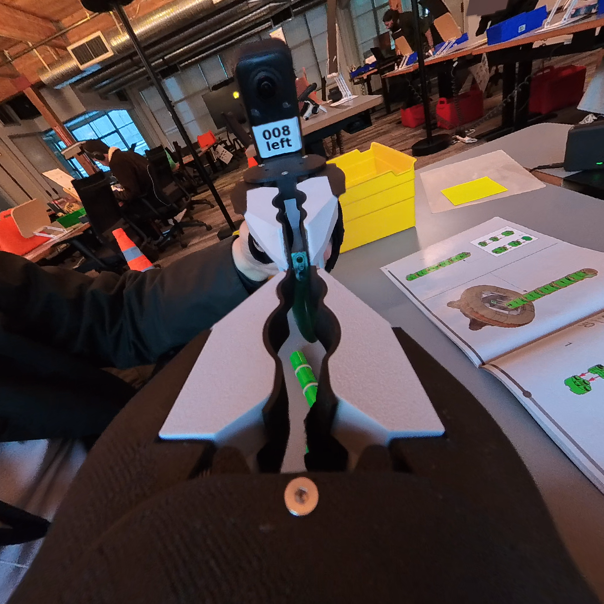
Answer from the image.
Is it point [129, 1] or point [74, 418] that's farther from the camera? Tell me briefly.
Point [129, 1], it's more distant.

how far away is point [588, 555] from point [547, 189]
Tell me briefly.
~17.3 in

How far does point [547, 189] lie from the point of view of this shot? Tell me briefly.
I'd estimate 15.8 in.

